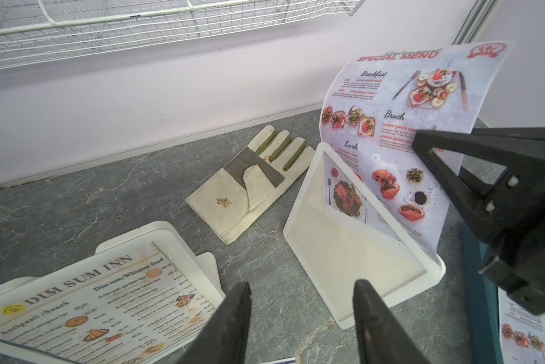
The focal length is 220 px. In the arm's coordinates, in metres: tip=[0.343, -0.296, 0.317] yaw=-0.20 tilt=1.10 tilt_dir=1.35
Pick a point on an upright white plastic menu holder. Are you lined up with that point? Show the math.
Upright white plastic menu holder: pixel (355, 250)
Where the gripper would land if lowered straight down: (289, 329)
Error right in the picture: about 0.075 m
Error up in the picture: about 0.066 m
Picture right, in the arm's axes = (cos(yaw), sin(yaw)) = (cos(-0.20), sin(-0.20)) = (0.980, -0.199)
Picture up, in the arm's axes = (-sin(yaw), cos(yaw)) = (0.199, 0.980)
Move = error right * picture right + error up * picture up = 0.075 * (0.980, -0.199) + 0.066 * (0.199, 0.980) = (0.087, 0.050) m
Goal = tip + move = (0.343, -0.296) + (0.087, 0.050) = (0.430, -0.246) m
Length of the move = sqrt(0.087^2 + 0.050^2) = 0.100 m
Lined up (within 0.02 m)? 0.100 >= 0.02, so no
